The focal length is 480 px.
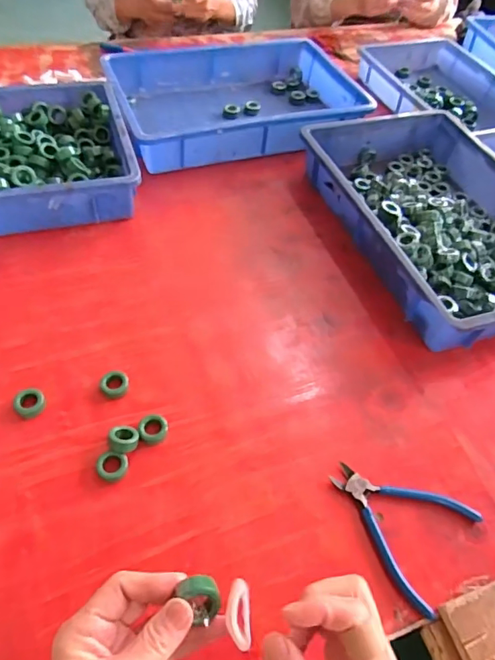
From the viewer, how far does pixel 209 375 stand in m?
0.565

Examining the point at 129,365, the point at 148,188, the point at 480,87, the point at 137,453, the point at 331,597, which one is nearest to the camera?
the point at 331,597

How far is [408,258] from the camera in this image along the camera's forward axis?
610mm

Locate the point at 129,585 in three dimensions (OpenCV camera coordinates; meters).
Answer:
(-0.077, 0.165, 0.309)

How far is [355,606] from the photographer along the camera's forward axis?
0.938 feet

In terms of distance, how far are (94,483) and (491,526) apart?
0.402 meters

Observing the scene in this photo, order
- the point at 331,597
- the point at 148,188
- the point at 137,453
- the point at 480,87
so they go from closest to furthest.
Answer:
1. the point at 331,597
2. the point at 137,453
3. the point at 148,188
4. the point at 480,87

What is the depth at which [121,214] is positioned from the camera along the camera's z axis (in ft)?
2.334

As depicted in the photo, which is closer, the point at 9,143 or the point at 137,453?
the point at 137,453

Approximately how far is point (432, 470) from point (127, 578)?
34.9 centimetres

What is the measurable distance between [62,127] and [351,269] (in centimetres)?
53.6

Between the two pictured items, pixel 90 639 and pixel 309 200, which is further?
pixel 309 200

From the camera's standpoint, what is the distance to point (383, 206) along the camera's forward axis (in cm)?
69.3

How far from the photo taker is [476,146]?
799 millimetres

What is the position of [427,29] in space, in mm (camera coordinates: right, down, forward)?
(472, -789, 1253)

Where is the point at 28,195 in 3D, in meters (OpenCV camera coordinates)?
(-0.291, -0.178, 0.634)

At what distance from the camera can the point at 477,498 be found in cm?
50.1

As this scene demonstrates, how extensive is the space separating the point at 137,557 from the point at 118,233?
0.447 metres

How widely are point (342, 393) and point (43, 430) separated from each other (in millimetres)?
334

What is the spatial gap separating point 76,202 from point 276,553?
516 mm

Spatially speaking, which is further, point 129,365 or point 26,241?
point 26,241

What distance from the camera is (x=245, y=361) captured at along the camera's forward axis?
0.579m

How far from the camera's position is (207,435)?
51.9cm
